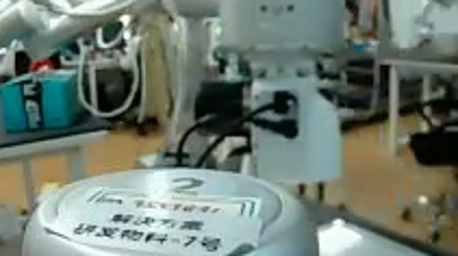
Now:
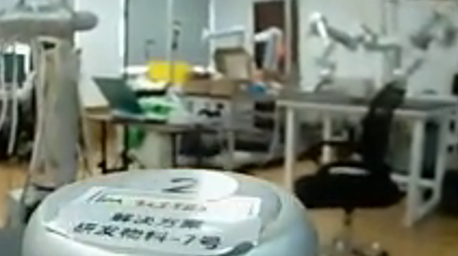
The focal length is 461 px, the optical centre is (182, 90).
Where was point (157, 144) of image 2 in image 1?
hidden
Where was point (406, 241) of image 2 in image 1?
out of view
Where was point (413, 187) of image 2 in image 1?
out of view
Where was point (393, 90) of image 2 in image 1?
out of view
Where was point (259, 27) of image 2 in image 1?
out of view
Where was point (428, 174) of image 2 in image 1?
out of view
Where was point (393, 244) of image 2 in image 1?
out of view
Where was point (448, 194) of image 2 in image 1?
out of view
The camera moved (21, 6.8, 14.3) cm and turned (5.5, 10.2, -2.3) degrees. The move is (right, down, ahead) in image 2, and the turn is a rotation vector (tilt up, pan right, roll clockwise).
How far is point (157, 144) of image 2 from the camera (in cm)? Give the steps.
In image 1: hidden, so can't triangulate
Depth by eye ≈ 408.3 cm
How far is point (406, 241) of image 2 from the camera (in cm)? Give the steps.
In image 1: out of view, so can't triangulate
Depth by eye ≈ 233.6 cm
